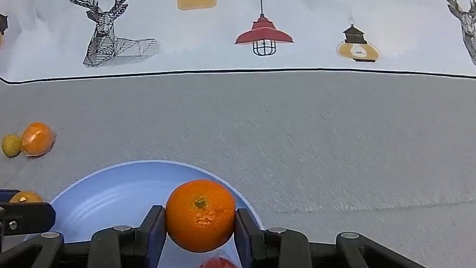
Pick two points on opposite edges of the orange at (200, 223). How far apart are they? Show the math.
Real size ≈ 3.3 cm
Opposite edges: (200, 179), (200, 252)
Size in pixels = 252 - 179 = 73 px
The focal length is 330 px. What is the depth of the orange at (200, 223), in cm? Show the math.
Depth = focal length * real size / size in pixels = 330 * 3.3 / 73 = 14.9 cm
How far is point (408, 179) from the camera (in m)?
0.268
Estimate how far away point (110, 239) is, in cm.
9.1
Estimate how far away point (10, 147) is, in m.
0.349
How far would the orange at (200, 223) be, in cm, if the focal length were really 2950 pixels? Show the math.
Depth = focal length * real size / size in pixels = 2950 * 3.3 / 73 = 133.4 cm
